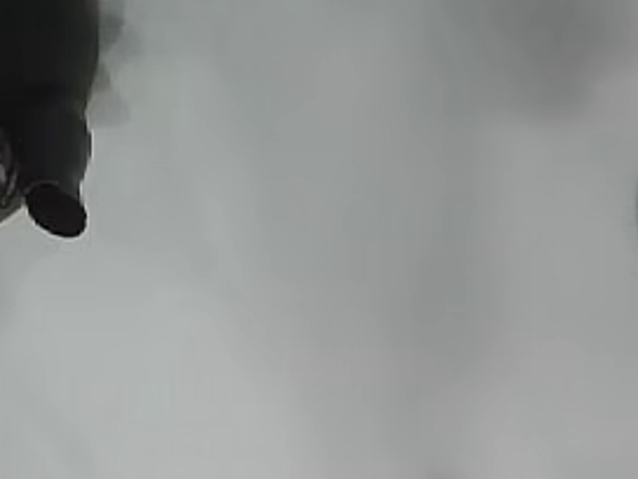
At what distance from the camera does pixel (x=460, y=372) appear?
378mm
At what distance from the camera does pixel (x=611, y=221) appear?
352mm
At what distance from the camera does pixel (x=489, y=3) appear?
357mm
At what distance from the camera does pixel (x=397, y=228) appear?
377mm
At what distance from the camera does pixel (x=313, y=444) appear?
403mm
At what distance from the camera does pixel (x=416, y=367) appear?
383mm
